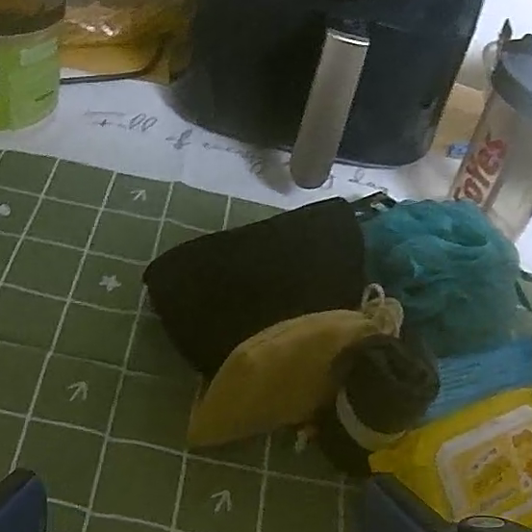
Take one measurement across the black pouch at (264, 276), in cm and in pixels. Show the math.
Actual size ≈ 12.7 cm
Endpoints: (163, 328), (361, 228)
Size in pixels = √((361 − 163)² + (328 − 228)²) = 222 px
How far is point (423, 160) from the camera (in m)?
0.634
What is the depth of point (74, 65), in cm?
63.3
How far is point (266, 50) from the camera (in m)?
0.519
